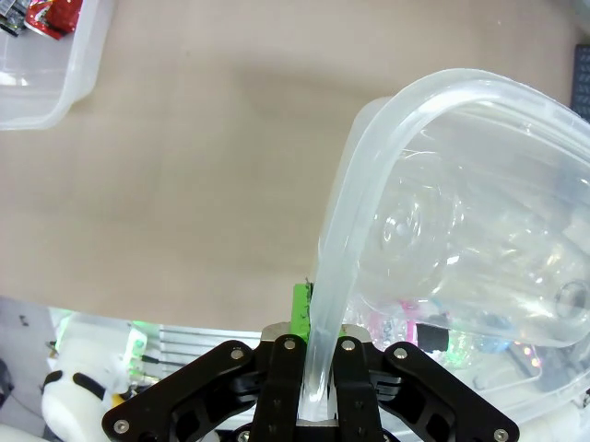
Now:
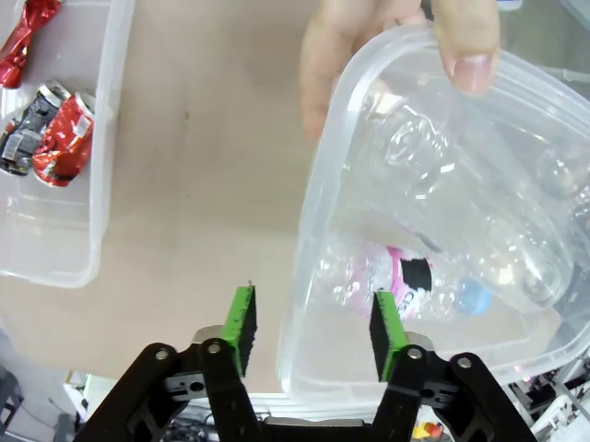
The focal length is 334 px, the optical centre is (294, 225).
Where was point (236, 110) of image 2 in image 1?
out of view
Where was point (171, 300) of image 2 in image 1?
[154, 190]
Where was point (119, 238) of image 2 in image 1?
[102, 109]
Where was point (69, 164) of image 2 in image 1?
[63, 17]
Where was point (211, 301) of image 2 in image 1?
[203, 191]
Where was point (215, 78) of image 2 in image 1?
out of view
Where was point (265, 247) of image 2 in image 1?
[272, 117]
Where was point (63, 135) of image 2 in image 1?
out of view
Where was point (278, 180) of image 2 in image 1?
[288, 37]
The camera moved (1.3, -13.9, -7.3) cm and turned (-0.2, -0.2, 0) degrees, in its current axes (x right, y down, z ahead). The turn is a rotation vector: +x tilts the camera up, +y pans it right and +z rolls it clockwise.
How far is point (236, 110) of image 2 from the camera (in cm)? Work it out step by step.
Match in image 1: out of view, so can't triangulate
Depth ≈ 33.5 cm
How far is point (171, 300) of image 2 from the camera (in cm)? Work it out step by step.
Match in image 1: (154, 190)
Lens distortion: too large to triangulate
Depth ≈ 41.6 cm
